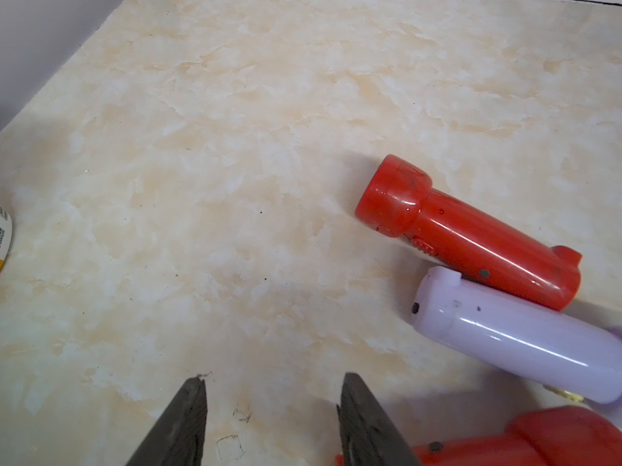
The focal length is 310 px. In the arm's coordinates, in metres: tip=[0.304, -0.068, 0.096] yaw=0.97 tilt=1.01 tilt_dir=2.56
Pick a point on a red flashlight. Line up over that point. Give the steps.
Red flashlight: pixel (460, 235)
Where the gripper would land: (272, 405)
Error right in the image ≈ 0.110 m
Error up in the image ≈ 0.079 m
Image right, in the arm's axes = (cos(yaw), sin(yaw)) = (cos(0.97), sin(0.97)) = (0.565, 0.825)
Image up, in the arm's axes = (-sin(yaw), cos(yaw)) = (-0.825, 0.565)
Move = error right × image right + error up × image up = 0.110 × (0.565, 0.825) + 0.079 × (-0.825, 0.565) = (-0.003, 0.135) m
Goal = tip + move = (0.304, -0.068) + (-0.003, 0.135) = (0.301, 0.067) m
Length of the move = √((-0.003)² + 0.135²) = 0.135 m
Lined up already (within 0.02 m)? 0.135 ≥ 0.02, so no
